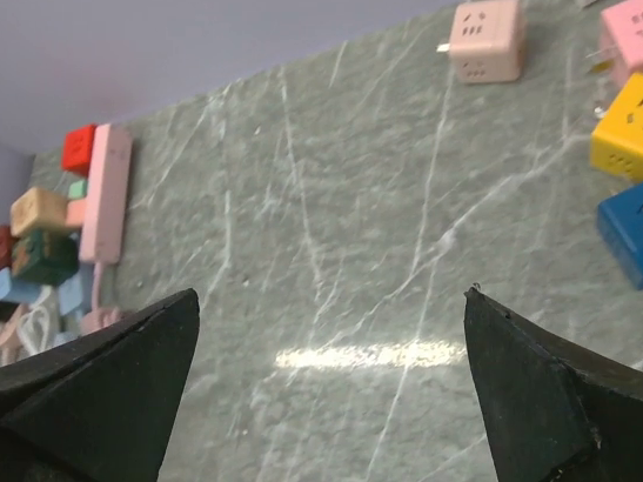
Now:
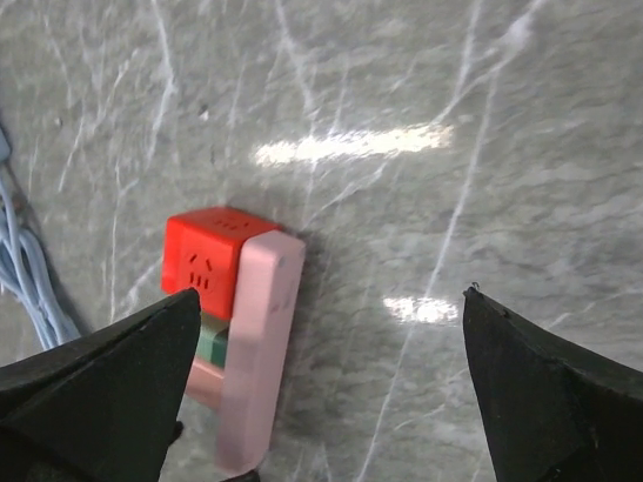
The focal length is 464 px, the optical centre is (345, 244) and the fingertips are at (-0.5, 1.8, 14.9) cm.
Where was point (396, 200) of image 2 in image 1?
[370, 344]
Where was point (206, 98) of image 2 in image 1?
[249, 271]
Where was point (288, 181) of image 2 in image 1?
[297, 330]
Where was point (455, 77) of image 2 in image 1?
[410, 263]
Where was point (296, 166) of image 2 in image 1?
[304, 319]
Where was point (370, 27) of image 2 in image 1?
[360, 233]
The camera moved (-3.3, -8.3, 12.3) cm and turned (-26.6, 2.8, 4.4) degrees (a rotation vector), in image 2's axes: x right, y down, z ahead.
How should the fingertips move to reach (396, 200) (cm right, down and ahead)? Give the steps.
Same point in image 1: (370, 344)
Lens distortion: small
With the camera's turn undone = (370, 344) rotated by (26.6, -2.8, -4.4) degrees = (346, 123)
Parallax in y = 123 - 200 = -77 px
Pixels from centre = 123 - 244 = -121 px
Depth = (focal length × move down - pixels from centre × move ahead) / parallax = (464 × (-8.3) - (-121) × 12.3) / (-77) = (-3851.2 - (-1488.3)) / (-77) = -2362.9 / (-77) = 30.7 cm
Right of the camera = (x - centre x) × depth / focal length = (396 - 345) × 30.7 / 464 = 3.4 cm
Down from the camera = (y - centre y) × depth / focal length = (200 - 244) × 30.7 / 464 = -2.9 cm
From the fingertips = (right, down, depth) - fingertips = (3.4, -2.9, 30.7) - (-0.5, 1.8, 14.9) = (3.9, -4.7, 15.8) cm
Between the fingers? no
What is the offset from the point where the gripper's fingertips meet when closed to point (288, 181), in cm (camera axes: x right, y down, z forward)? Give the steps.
Same point in image 1: (297, 330)
Lens distortion: small
With the camera's turn undone = (297, 330) rotated by (26.6, -2.8, -4.4) degrees = (271, 115)
Parallax in y = 115 - 181 = -66 px
Pixels from centre = 115 - 244 = -129 px
Depth = (focal length × move down - pixels from centre × move ahead) / parallax = (464 × (-8.3) - (-129) × 12.3) / (-66) = (-3851.2 - (-1586.7)) / (-66) = -2264.5 / (-66) = 34.3 cm
Right of the camera = (x - centre x) × depth / focal length = (288 - 345) × 34.3 / 464 = -4.2 cm
Down from the camera = (y - centre y) × depth / focal length = (181 - 244) × 34.3 / 464 = -4.7 cm
From the fingertips = (right, down, depth) - fingertips = (-4.2, -4.7, 34.3) - (-0.5, 1.8, 14.9) = (-3.7, -6.5, 19.4) cm
Between the fingers? no
